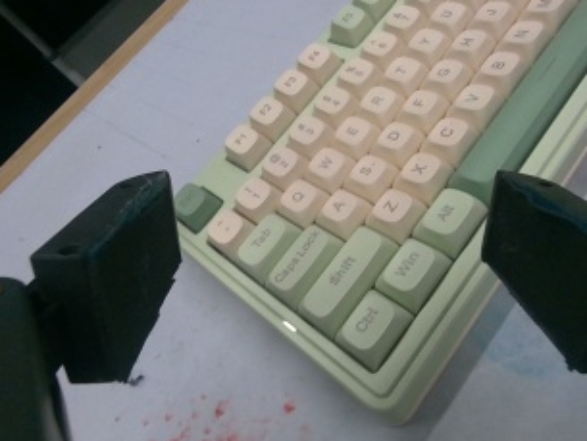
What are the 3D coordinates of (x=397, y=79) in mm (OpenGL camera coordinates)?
(46, 63, -185)

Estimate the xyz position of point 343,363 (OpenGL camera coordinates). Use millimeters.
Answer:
(17, -48, -139)

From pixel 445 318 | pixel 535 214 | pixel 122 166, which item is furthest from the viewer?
pixel 122 166

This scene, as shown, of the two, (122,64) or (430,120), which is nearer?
(430,120)

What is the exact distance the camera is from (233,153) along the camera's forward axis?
19.9cm

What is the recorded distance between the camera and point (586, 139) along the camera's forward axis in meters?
0.153

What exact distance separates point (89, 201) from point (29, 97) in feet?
4.733

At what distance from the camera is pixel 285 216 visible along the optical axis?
0.582 feet

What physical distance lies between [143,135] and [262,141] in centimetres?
15.6

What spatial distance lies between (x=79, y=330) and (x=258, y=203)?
0.112 meters

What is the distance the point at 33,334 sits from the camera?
0.062 meters

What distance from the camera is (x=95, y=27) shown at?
1.493 meters

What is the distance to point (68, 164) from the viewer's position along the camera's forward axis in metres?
0.344

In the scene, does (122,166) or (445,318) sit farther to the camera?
(122,166)

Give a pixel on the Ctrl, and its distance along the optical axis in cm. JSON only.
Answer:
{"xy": [372, 330], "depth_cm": 13.4}

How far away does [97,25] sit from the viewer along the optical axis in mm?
1496

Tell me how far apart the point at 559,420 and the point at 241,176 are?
0.155m

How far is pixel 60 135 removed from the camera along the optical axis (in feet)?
1.238
